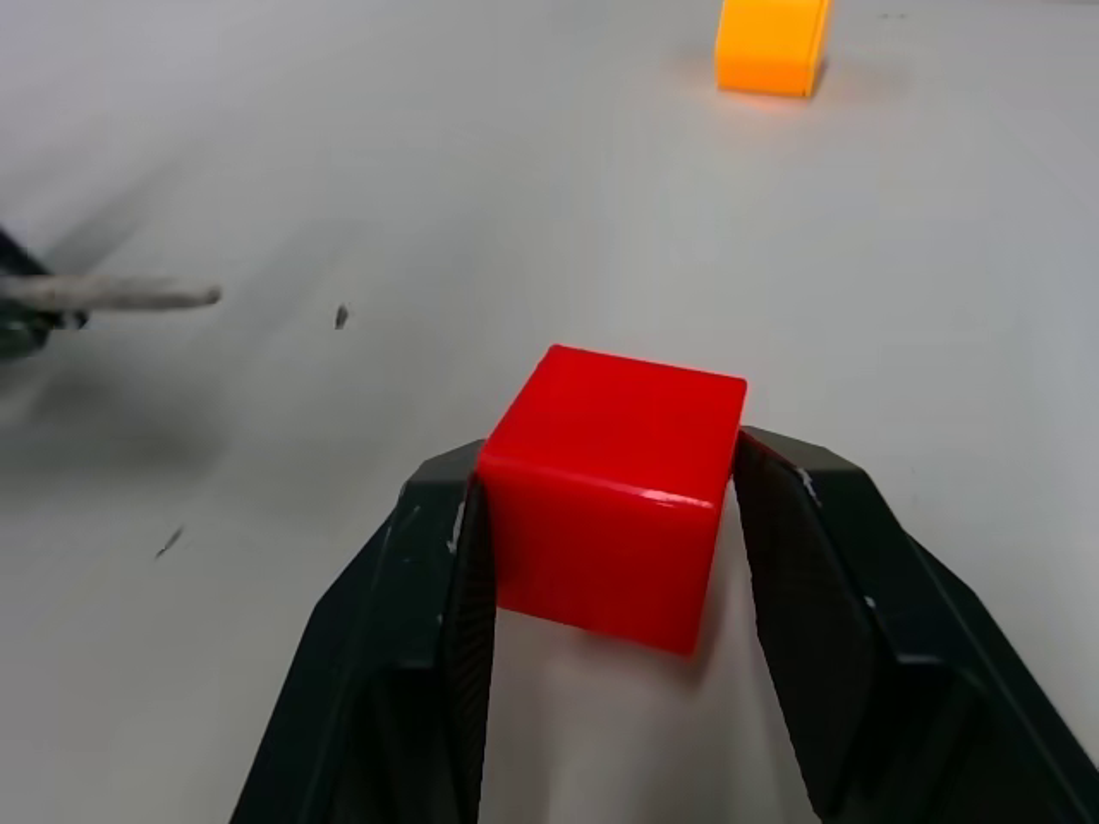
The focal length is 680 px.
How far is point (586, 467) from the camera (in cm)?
8.0
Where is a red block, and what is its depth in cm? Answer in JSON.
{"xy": [612, 488], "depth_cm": 7.8}
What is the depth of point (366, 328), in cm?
15.6
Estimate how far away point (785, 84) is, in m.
0.208
